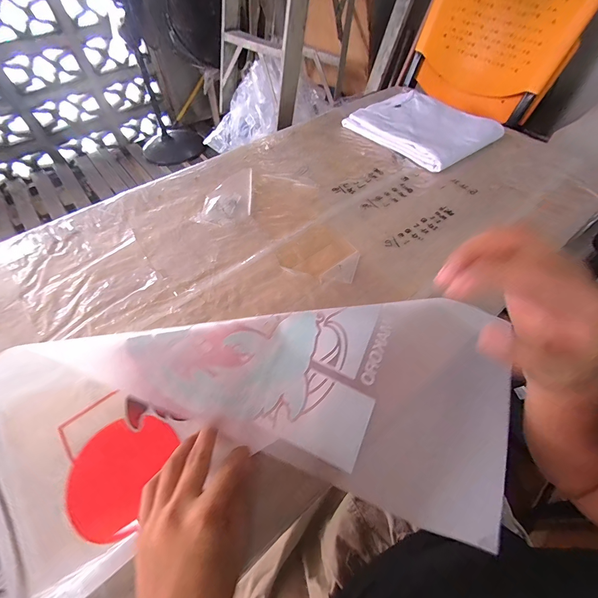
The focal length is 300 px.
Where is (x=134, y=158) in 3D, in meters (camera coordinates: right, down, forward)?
(-1.110, -0.947, 2.005)

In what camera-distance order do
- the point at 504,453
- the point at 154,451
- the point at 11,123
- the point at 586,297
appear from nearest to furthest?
the point at 586,297 → the point at 504,453 → the point at 154,451 → the point at 11,123

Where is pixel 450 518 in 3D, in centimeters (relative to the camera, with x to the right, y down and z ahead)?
(13.0, 18.8, 25.4)

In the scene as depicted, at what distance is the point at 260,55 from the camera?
3.722 ft

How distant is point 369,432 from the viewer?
309 millimetres

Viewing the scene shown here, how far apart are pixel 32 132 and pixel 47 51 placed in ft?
1.508

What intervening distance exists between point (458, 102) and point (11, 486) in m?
1.555

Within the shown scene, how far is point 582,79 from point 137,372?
71.89 inches

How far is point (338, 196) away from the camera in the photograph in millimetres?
526

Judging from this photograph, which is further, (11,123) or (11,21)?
(11,123)

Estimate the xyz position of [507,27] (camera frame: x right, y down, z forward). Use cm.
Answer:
(66.2, -86.4, 94.2)

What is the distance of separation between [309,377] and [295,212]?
295 millimetres

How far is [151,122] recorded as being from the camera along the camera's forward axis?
7.087 ft

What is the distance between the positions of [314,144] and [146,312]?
47.7cm

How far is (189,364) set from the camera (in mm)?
299

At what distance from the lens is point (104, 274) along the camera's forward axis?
0.424 metres

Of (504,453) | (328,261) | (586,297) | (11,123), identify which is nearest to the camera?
(586,297)

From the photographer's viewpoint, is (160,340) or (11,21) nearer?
(160,340)

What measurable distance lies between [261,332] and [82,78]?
239.7 centimetres

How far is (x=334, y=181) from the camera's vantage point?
1.806ft

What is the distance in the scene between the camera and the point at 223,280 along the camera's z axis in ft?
1.375

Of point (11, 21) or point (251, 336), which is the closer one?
point (251, 336)

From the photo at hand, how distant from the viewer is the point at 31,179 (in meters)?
1.891
